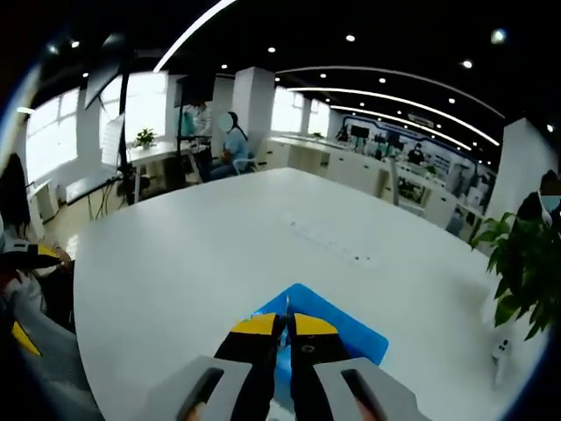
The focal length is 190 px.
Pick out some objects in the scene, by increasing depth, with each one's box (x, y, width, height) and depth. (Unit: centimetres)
- blue tray: [255, 283, 133, 123]; 21.0 cm
- computer monitor: [174, 75, 42, 32]; 113.1 cm
- office chair: [388, 158, 36, 59]; 118.1 cm
- white desk: [127, 141, 81, 62]; 149.0 cm
- green potted plant: [135, 128, 19, 21]; 200.5 cm
- office chair: [233, 135, 30, 40]; 203.3 cm
- white desk: [267, 135, 199, 94]; 221.3 cm
- white cabinet: [326, 151, 54, 45]; 231.9 cm
- white cabinet: [266, 141, 25, 28]; 300.4 cm
- computer monitor: [351, 125, 19, 14]; 417.2 cm

